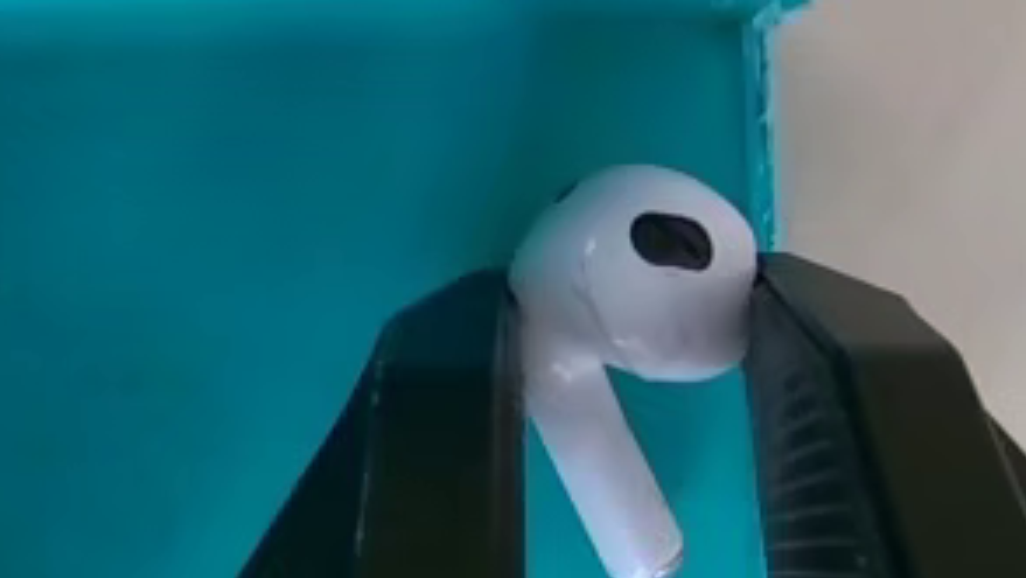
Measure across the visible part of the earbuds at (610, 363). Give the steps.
True size ≈ 2.5 cm
Endpoints: (569, 496), (671, 168)
Size in the image = √((671 − 569)² + (496 − 168)²) = 343 px
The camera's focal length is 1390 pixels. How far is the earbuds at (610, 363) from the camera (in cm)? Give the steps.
Distance from the camera = focal length × true size / size in the image = 1390 × 2.5 / 343 = 10.1 cm
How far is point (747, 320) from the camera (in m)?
0.094
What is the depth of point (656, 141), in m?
0.112
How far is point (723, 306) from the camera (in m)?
0.095
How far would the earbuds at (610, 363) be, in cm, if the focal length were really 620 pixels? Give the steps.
Distance from the camera = focal length × true size / size in the image = 620 × 2.5 / 343 = 4.5 cm
